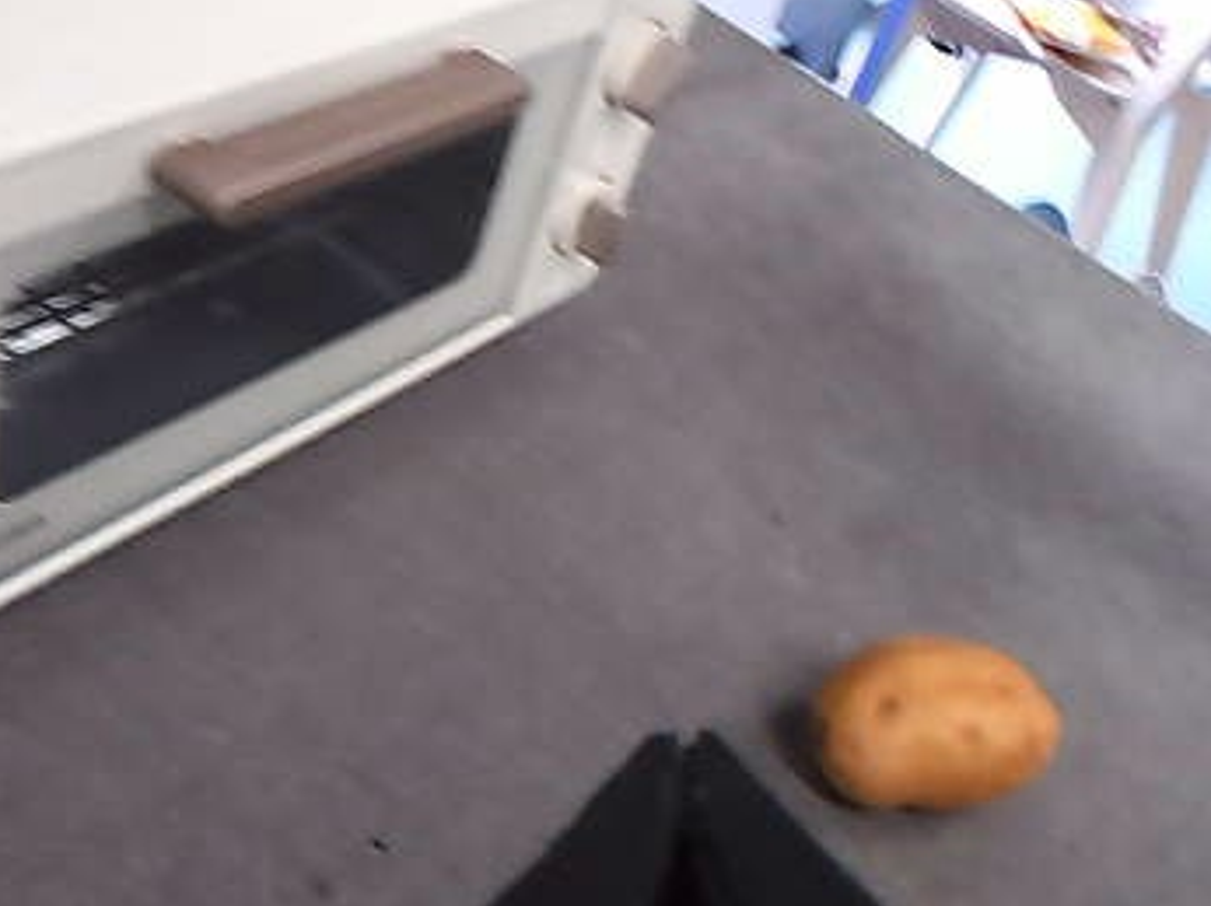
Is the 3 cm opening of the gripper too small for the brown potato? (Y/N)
Y
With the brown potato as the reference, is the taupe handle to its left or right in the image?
Left
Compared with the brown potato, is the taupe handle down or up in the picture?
Up
